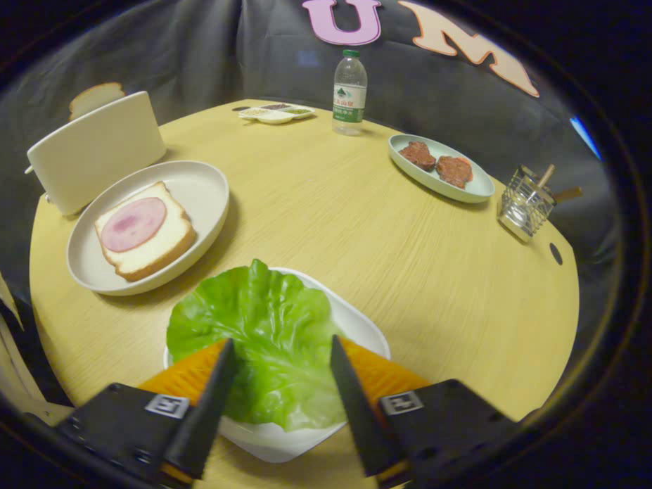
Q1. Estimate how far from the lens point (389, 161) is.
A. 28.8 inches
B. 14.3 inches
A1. B. 14.3 inches

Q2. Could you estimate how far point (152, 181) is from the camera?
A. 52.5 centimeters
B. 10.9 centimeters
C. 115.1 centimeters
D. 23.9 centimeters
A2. D. 23.9 centimeters

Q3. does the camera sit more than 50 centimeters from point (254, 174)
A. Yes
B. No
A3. B. No

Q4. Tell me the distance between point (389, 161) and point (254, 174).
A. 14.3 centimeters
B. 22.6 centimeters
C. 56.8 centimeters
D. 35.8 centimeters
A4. B. 22.6 centimeters

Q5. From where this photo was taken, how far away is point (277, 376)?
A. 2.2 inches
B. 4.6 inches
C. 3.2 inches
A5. B. 4.6 inches

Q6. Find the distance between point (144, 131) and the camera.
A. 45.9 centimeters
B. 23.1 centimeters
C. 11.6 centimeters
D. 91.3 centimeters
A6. B. 23.1 centimeters

